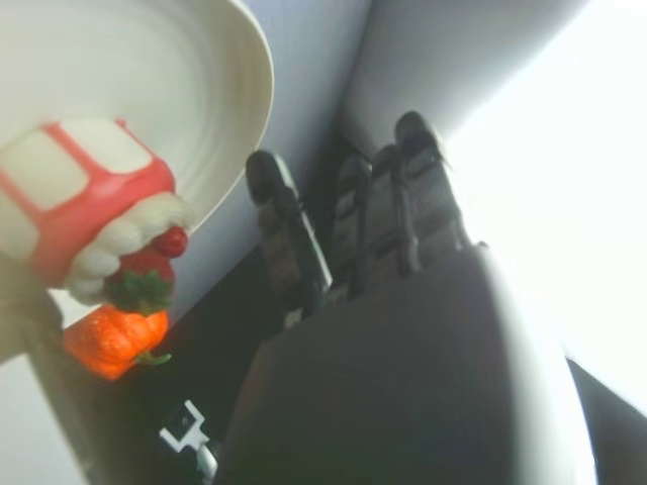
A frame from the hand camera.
Say whether pixel (2, 193) is located less than 6.9in from the camera that shot this.
Yep
